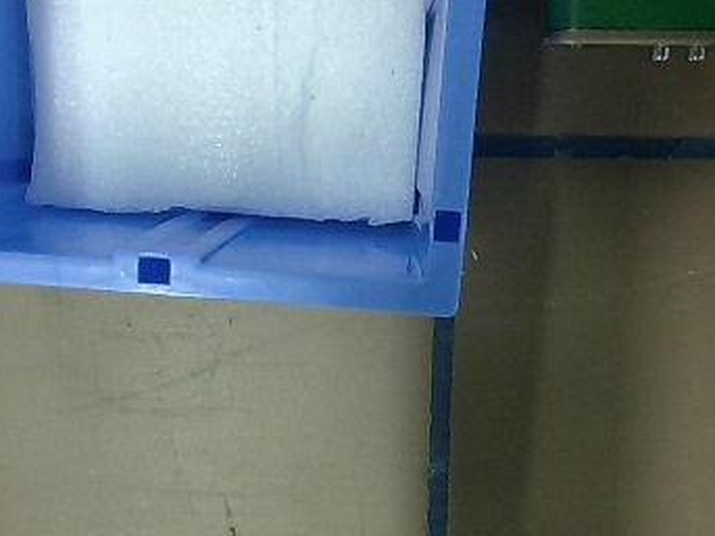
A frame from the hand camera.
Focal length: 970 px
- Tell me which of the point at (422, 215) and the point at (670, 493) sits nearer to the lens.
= point at (422, 215)
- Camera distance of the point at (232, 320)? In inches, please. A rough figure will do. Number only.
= 18
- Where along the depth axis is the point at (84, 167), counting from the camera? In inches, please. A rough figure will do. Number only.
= 17
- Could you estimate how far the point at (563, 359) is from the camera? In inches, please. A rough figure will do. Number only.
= 18
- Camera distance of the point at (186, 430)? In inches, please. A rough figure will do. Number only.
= 19
